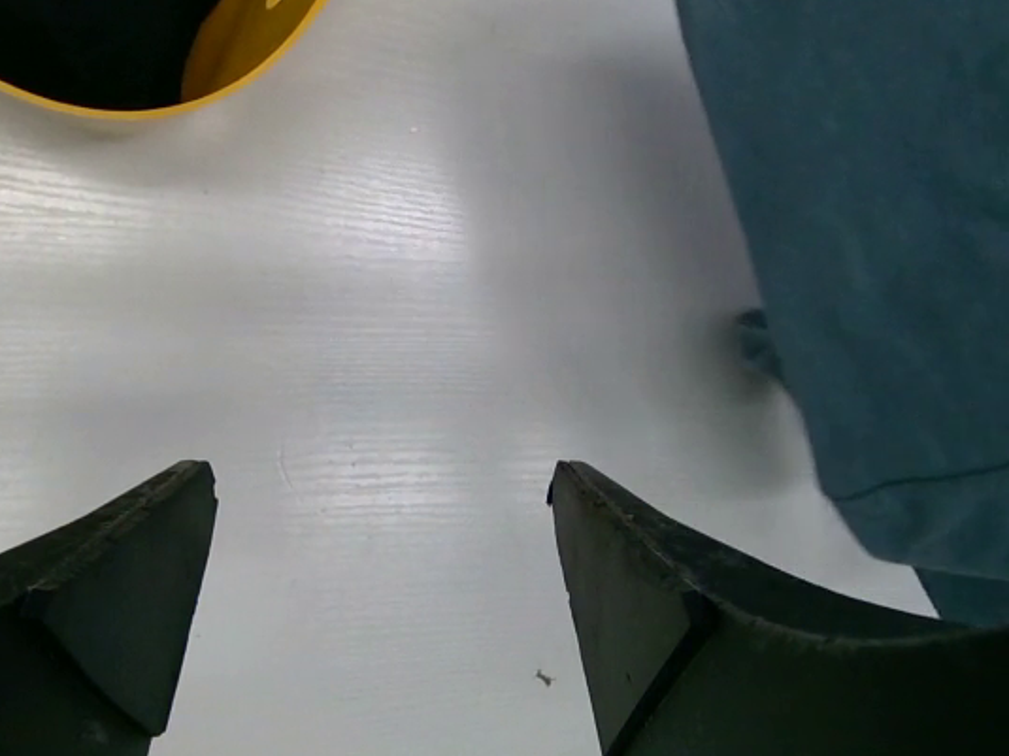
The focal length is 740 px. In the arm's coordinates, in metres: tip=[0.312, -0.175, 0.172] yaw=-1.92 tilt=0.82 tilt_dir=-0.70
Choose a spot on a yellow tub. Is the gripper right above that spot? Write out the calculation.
Yellow tub: at (261, 14)
Going straight down, the gripper lands at: (258, 384)
Offset right in the picture: about -0.005 m
Offset up in the picture: about 0.122 m
Picture right, in the arm's axes = (cos(yaw), sin(yaw)) = (cos(-1.92), sin(-1.92)) = (-0.342, -0.940)
Picture up, in the arm's axes = (-sin(yaw), cos(yaw)) = (0.940, -0.342)
Move = offset right * picture right + offset up * picture up = -0.005 * (-0.342, -0.940) + 0.122 * (0.940, -0.342) = (0.116, -0.037) m
New position = tip + move = (0.312, -0.175) + (0.116, -0.037) = (0.428, -0.212) m
Distance to move = sqrt(0.116^2 + (-0.037)^2) = 0.122 m
Lined up (within 0.02 m)? 0.122 >= 0.02, so no
